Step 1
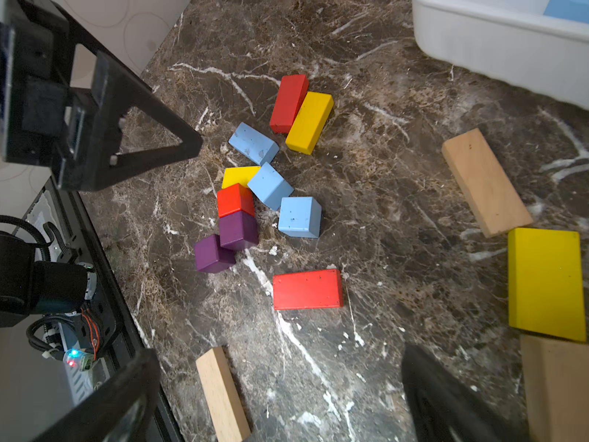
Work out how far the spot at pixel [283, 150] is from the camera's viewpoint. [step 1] 11 in.
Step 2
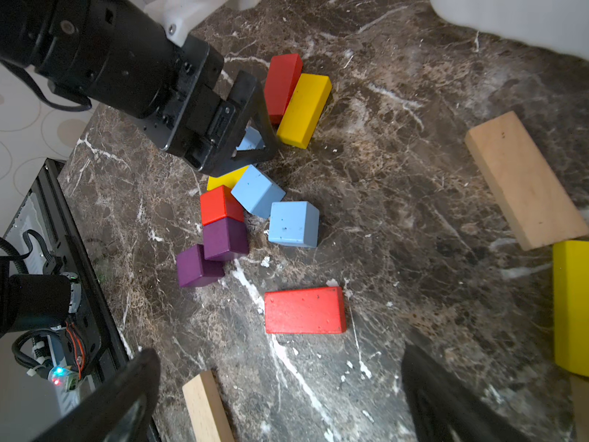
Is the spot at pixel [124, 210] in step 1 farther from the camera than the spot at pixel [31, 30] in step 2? Yes.
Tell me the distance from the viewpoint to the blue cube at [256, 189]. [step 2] 8 in.
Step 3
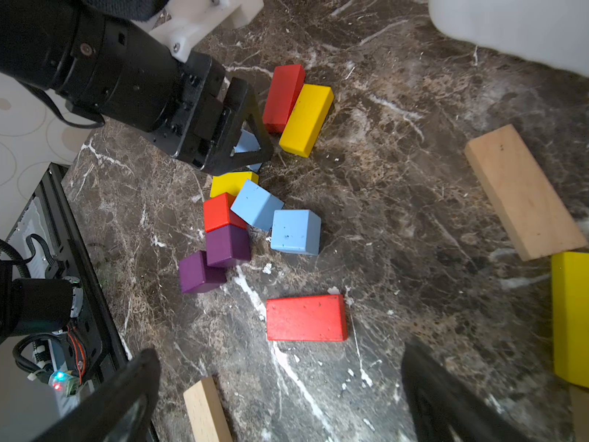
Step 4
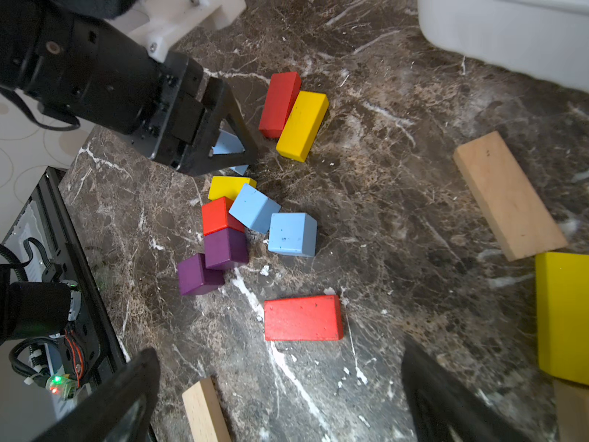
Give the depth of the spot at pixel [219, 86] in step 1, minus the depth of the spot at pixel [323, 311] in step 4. 7 in.
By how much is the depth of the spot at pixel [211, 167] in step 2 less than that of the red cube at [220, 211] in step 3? 2 in.
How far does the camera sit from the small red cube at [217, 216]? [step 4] 9 in.
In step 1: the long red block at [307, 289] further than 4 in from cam Yes.
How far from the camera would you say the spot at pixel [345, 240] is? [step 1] 9 in.
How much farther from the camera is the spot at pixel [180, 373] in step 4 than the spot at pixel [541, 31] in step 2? 3 in.
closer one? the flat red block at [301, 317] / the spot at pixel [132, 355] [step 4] The flat red block at [301, 317].
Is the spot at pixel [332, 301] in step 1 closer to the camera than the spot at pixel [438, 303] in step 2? No.
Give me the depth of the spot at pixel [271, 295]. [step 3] 9 in.
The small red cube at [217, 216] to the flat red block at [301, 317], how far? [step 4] 4 in.
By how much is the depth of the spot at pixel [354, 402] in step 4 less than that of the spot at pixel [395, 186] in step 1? 2 in.
